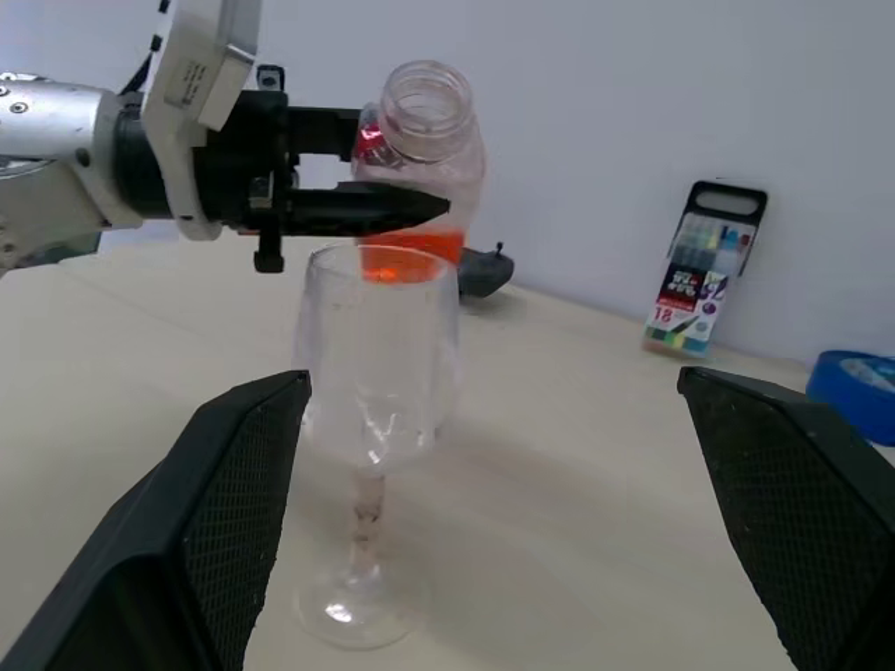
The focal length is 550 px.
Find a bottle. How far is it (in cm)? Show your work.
Position in the image: (421, 143)
Opposite edges: (355, 143), (484, 171)
Size in the image = √((484 - 355)² + (171 - 143)²) = 132 px
Physical size ≈ 6.3 cm
Depth = focal length × physical size / size in the image = 550 × 6.3 / 132 = 26.2 cm
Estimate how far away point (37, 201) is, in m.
0.232
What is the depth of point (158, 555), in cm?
5.6
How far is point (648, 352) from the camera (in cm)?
61.0
